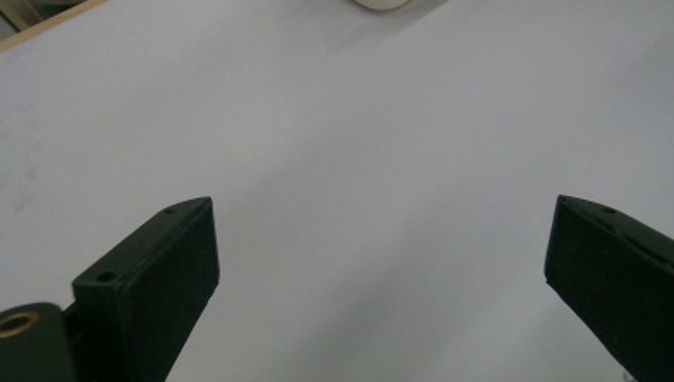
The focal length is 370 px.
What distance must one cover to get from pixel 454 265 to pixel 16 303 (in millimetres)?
213

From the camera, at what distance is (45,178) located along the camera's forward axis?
228 mm

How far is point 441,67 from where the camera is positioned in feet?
0.75

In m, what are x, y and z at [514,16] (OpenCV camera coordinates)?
(0.118, -0.116, 0.244)

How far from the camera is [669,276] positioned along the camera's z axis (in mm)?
62

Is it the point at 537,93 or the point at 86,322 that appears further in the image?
the point at 537,93

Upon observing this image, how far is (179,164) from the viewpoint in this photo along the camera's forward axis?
218 millimetres

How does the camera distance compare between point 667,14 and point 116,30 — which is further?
point 116,30

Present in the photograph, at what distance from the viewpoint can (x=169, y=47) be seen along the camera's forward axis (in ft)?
0.92

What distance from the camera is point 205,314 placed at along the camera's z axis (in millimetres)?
168

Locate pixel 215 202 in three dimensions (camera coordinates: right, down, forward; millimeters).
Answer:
(-65, 6, 200)

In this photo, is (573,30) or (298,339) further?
(573,30)

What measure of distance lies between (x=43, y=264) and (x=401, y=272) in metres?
0.18

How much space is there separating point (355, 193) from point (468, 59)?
0.12 m

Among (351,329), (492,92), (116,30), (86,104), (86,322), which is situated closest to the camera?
(86,322)

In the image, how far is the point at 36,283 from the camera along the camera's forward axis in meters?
0.19

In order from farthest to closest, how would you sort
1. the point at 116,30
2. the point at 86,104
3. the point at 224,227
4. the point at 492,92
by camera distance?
1. the point at 116,30
2. the point at 86,104
3. the point at 492,92
4. the point at 224,227

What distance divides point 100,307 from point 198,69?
23.4 centimetres

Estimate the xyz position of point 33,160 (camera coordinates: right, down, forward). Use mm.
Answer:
(-193, -19, 237)

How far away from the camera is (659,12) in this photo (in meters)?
0.23

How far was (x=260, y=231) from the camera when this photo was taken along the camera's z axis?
0.19 metres

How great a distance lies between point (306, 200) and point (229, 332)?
0.234 ft

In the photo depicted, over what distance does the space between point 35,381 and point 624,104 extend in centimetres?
25.2
